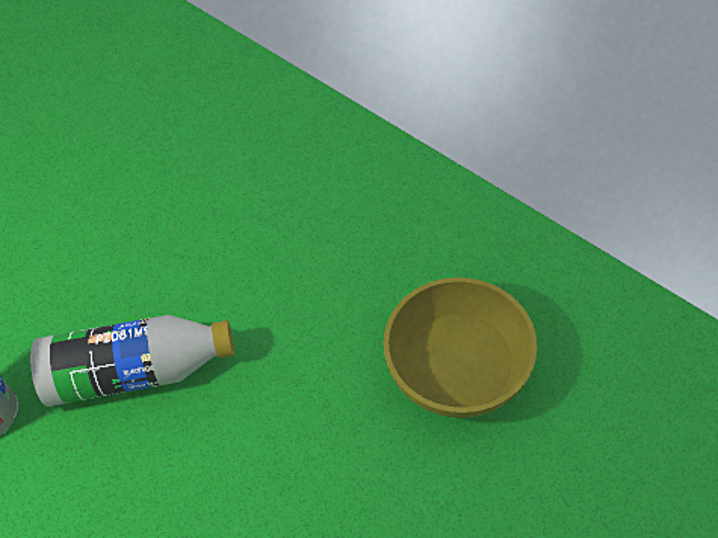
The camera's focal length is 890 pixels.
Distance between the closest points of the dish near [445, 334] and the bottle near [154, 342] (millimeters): 127 millimeters
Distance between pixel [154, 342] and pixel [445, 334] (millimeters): 246 millimeters
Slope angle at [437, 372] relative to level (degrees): 0°
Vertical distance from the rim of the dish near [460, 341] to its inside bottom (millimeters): 33 millimeters
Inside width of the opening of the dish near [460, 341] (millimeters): 120 millimeters
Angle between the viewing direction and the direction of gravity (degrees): 34°
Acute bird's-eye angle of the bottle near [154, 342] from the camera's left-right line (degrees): 10°
